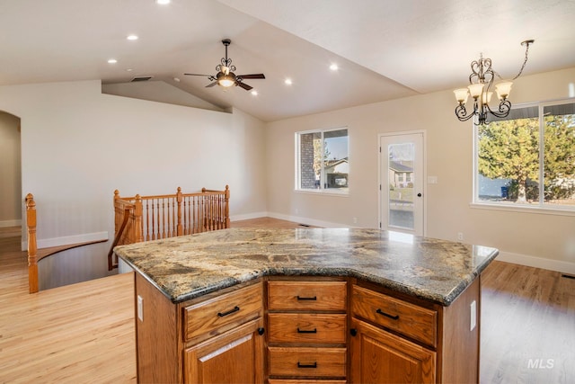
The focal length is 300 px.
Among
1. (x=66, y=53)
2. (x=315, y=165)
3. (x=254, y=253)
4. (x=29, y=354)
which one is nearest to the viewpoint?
(x=254, y=253)

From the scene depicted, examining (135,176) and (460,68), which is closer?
(460,68)

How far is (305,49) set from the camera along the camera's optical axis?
470 centimetres

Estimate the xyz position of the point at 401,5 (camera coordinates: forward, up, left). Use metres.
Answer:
(2.77, 1.70, -1.04)

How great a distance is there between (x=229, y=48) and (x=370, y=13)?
3104 mm

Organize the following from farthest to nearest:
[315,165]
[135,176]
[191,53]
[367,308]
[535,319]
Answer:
1. [315,165]
2. [135,176]
3. [191,53]
4. [535,319]
5. [367,308]

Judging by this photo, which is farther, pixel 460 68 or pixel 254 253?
pixel 460 68

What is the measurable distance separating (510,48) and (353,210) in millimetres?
4070

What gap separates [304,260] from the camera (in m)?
1.66

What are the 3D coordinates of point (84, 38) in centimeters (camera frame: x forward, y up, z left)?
(387, 197, 261)

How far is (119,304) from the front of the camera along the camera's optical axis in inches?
129

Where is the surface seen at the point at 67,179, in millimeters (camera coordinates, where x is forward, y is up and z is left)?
(5797, 241, 4217)

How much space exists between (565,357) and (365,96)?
495 cm

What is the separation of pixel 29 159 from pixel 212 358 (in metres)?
6.06

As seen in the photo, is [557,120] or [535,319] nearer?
[535,319]

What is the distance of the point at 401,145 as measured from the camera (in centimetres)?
590

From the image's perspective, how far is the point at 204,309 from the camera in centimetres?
129

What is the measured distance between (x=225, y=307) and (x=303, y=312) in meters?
0.40

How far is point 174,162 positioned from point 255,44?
3.59m

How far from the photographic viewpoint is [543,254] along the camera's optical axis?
435 cm

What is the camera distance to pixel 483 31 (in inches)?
124

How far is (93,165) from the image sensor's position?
6086mm

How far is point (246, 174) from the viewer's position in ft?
28.5
